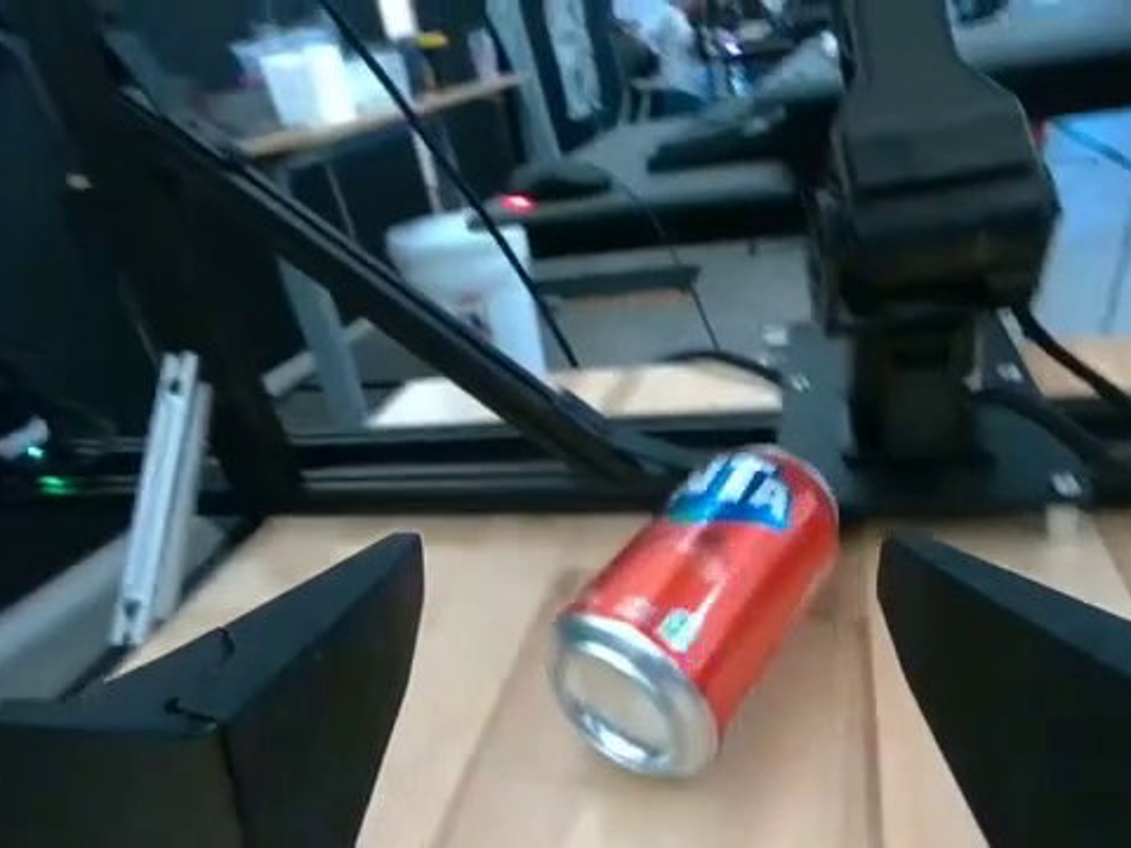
> How big is the red canned beverage along its longest side? A rough figure will do.
approx. 12cm
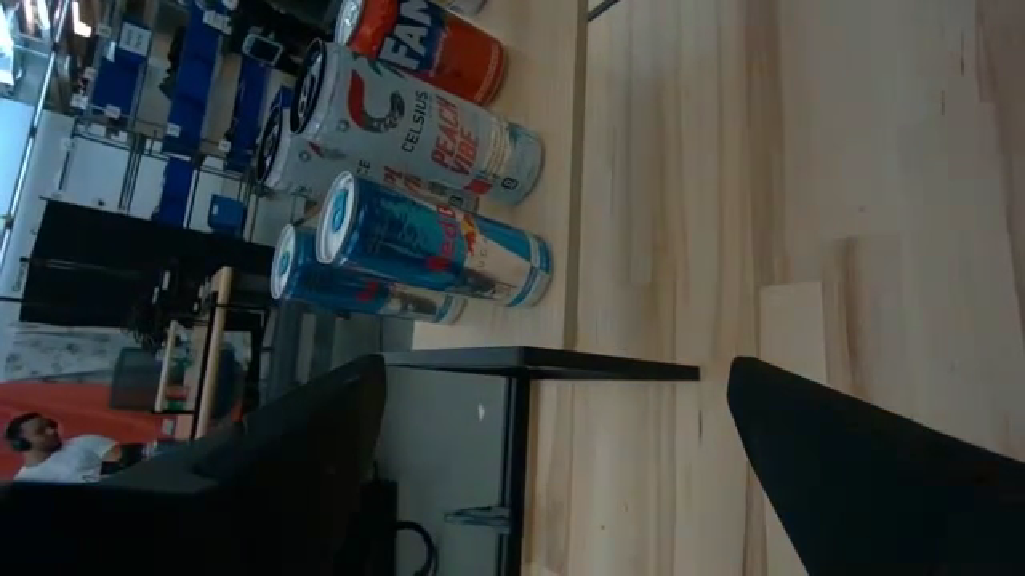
> How big is the white can near (375,114) along its longest side? A rough figure will do.
approx. 16cm
